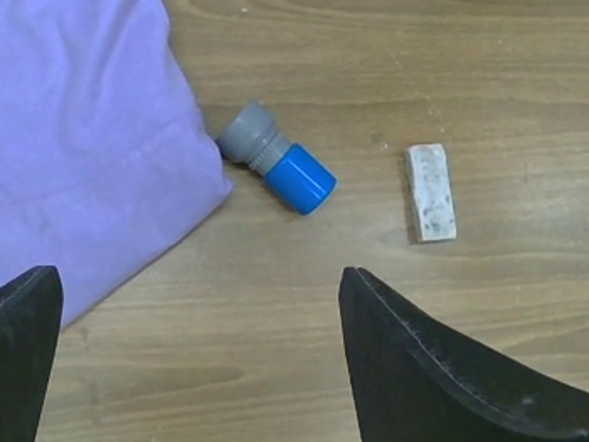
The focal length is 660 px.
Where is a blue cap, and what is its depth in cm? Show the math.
Position in the image: (298, 178)
Edges: (279, 161), (322, 199)
Size in pixels = sqrt((322 - 279)^2 + (199 - 161)^2) = 57 px
Physical size: about 3.0 cm
Depth = focal length * physical size / size in pixels = 660 * 3.0 / 57 = 34.7 cm
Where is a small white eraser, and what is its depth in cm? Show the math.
Position in the image: (426, 158)
Edges: (423, 144), (438, 240)
Size in pixels = sqrt((438 - 423)^2 + (240 - 144)^2) = 97 px
Physical size: about 5.5 cm
Depth = focal length * physical size / size in pixels = 660 * 5.5 / 97 = 37.4 cm
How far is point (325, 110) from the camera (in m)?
0.38
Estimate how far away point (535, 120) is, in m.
0.39
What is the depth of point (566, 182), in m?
0.39
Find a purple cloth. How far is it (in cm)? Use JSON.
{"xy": [29, 133], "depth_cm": 32.8}
